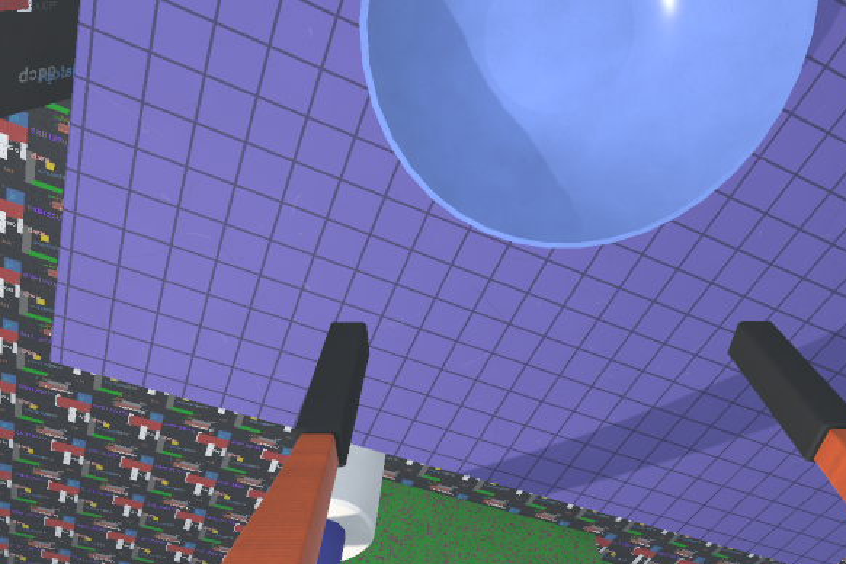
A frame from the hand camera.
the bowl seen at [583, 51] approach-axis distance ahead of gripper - 7.3 inches
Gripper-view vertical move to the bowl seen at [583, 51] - Up
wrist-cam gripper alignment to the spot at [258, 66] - Left: 5.1 inches, up: 1.4 inches
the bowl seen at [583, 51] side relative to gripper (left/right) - Right
